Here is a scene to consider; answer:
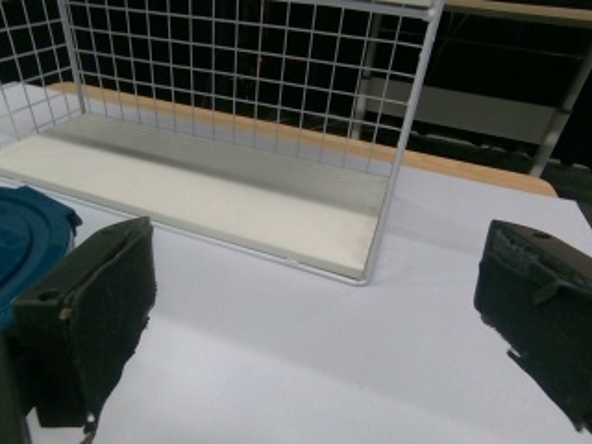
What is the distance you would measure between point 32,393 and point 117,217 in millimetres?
308

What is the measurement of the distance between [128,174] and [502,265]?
0.370 meters

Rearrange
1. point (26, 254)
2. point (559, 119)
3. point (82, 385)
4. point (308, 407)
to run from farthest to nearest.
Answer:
point (559, 119) → point (308, 407) → point (26, 254) → point (82, 385)

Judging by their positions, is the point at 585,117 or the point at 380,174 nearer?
the point at 380,174

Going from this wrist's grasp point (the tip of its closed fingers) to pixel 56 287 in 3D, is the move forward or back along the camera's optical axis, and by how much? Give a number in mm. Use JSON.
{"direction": "back", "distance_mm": 47}

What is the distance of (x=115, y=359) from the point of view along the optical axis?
3.10 inches

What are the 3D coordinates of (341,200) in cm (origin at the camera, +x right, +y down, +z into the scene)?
(4.2, -2.0, 38.2)

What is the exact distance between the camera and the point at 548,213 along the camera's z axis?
42.9cm

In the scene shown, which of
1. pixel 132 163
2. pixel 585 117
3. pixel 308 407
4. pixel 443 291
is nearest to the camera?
pixel 308 407

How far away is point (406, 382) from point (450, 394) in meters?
0.026

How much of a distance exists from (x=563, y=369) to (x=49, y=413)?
0.294 ft

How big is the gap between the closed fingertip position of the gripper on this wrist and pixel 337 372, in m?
0.159

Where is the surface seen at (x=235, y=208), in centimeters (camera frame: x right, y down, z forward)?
(-5.4, -1.2, 35.6)

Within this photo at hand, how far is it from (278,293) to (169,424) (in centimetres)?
11.7

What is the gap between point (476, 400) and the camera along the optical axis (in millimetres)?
240

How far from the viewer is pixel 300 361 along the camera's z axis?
0.817 feet

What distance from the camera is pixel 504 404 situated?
9.46 inches

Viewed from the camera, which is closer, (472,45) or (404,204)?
(404,204)

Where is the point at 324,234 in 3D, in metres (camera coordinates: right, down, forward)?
(0.023, 0.010, 0.338)

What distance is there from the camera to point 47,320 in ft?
0.204

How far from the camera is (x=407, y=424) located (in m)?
0.223

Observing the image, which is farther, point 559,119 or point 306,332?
point 559,119

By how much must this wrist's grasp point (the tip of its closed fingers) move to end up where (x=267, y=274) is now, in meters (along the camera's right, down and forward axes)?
(-0.025, 0.034, 0.198)

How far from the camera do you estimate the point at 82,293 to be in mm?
67

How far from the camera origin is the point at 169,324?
0.261 metres

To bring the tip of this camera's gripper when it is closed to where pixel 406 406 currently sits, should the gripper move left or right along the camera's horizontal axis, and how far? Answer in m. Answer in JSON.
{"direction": "right", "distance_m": 0.060}

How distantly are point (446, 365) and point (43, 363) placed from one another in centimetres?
24.6
